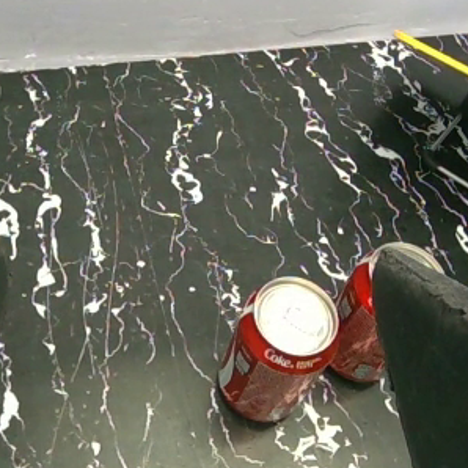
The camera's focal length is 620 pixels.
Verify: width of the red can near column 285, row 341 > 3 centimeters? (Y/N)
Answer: Y.
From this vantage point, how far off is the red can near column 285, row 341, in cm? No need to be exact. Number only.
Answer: 37
